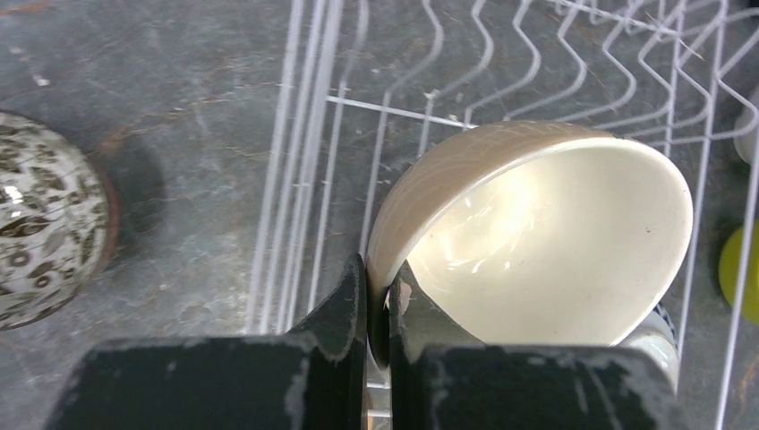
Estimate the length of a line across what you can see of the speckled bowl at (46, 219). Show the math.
Actual size ≈ 9.7 cm
Edge pixels: (58, 133), (58, 308)
Apparent size = 308 - 133 = 175 px
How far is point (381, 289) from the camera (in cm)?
11.2
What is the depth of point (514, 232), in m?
0.182
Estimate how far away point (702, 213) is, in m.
0.341
